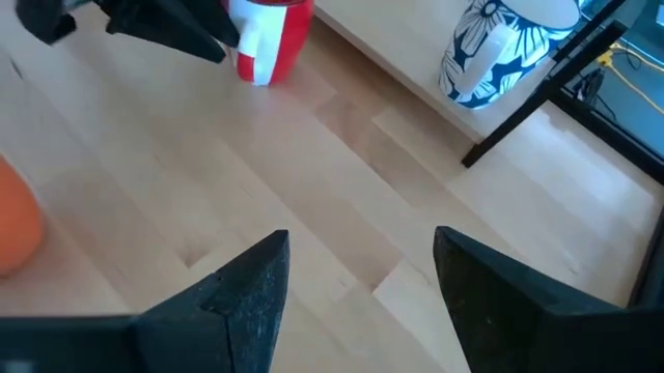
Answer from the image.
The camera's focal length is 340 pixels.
### Find how much the red mug at [271, 21] is above or below the end effector axis, per the wrist camera. Use millimetres. Just the number. Count down as positive.
-87

### How far left or right, up or down, and forward or back must the fingertips move to reach the blue mug at [510, 30], in millimetres? Just the number. Positive means right and down and forward.
(+128, -78, +190)

### distance left right from fingers to the red mug at [271, 21], in millimetres? Just the number. Positive means right.
-61

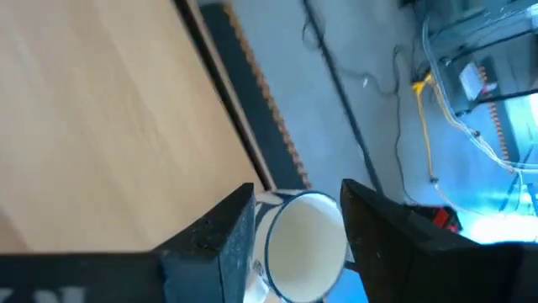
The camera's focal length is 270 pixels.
### Find how much the white mug is above or below the end effector axis, per the wrist camera. Use millimetres. Just the number. Use signs: + is down.
+78

### distance left right from fingers to the white mug, in millimetres? Just the number. Use signs: + is right.
+12

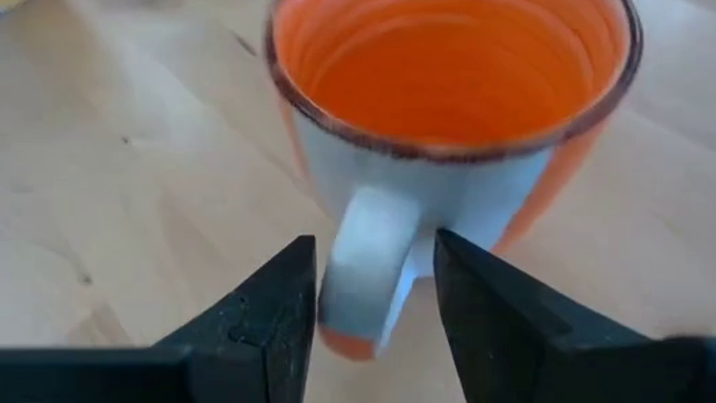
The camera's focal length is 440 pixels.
### distance left right from fingers to the white handle at [368, 282], in millimetres? Just the number. Positive means right.
-4

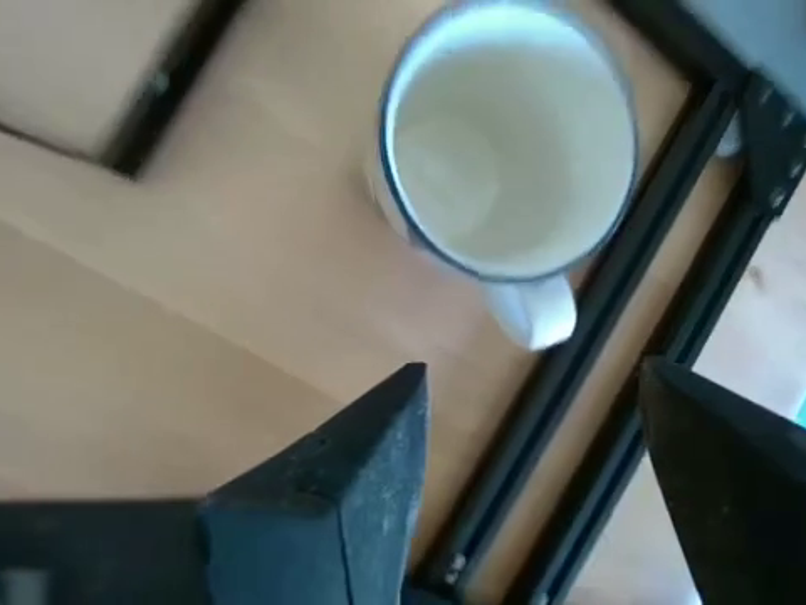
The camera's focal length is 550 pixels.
### distance left right from fingers to the handle, in millimetres? Just the number. Positive means right.
+7

